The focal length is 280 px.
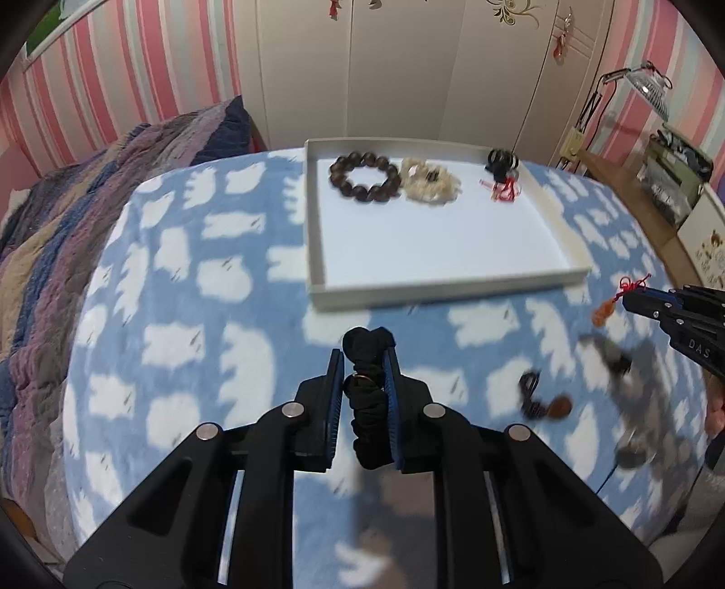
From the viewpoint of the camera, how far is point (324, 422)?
73 mm

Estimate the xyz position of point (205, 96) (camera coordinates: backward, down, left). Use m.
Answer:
(-1.150, -1.118, 0.913)

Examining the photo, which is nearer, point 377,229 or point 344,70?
point 377,229

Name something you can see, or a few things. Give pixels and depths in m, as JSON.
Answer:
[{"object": "blue cloud-print blanket", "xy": [204, 272], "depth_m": 0.250}, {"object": "cream wardrobe", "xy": [408, 68], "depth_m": 0.789}]

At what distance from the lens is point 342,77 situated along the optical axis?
0.80m

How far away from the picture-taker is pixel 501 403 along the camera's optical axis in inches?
8.15

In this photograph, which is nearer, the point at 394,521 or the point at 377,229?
the point at 394,521

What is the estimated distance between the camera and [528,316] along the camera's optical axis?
0.26 m

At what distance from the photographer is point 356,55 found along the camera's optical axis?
0.73 meters

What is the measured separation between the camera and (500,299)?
0.26 m

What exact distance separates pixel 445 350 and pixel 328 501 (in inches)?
6.18

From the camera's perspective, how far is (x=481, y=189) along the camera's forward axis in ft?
1.18

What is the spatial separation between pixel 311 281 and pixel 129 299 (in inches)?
8.37

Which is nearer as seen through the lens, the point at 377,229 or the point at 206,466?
the point at 206,466

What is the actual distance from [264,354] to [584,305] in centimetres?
36.6

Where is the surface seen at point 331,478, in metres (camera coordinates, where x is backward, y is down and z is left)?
(-0.170, 0.139, 0.022)

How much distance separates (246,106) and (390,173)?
88.1cm

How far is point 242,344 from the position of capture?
21.8 centimetres
